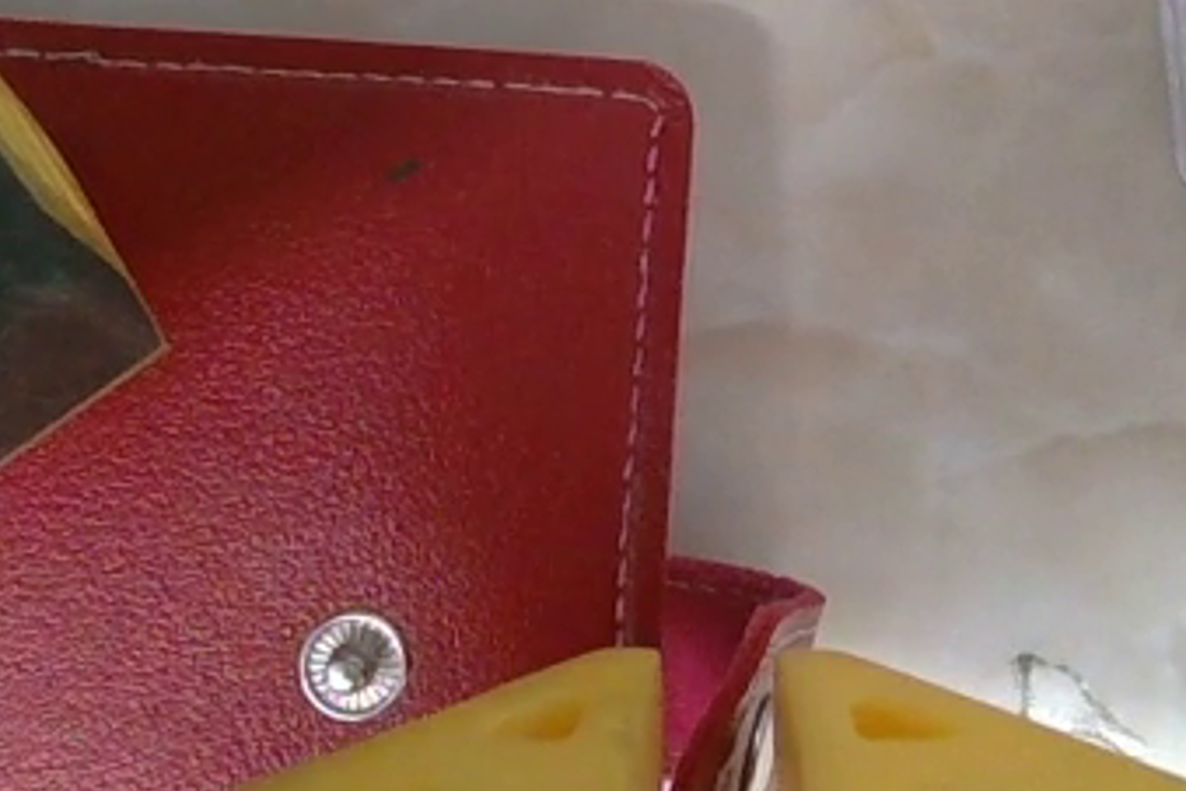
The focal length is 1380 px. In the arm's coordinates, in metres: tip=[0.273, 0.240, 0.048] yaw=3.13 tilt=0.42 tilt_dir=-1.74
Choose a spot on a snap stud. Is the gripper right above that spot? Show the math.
Snap stud: at (355, 659)
Going straight down, the gripper lands at: (690, 546)
Offset right in the picture: about -0.028 m
Offset up in the picture: about -0.002 m
Picture right, in the arm's axes = (cos(yaw), sin(yaw)) = (cos(3.13), sin(3.13)) = (-1.000, 0.012)
Picture up, in the arm's axes = (-sin(yaw), cos(yaw)) = (-0.012, -1.000)
Move = offset right * picture right + offset up * picture up = -0.028 * (-1.000, 0.012) + (-0.002) * (-0.012, -1.000) = (0.028, 0.002) m
New position = tip + move = (0.273, 0.240) + (0.028, 0.002) = (0.301, 0.242) m
Length of the move = sqrt(0.028^2 + 0.002^2) = 0.028 m
Lined up (within 0.02 m)? 0.028 >= 0.02, so no
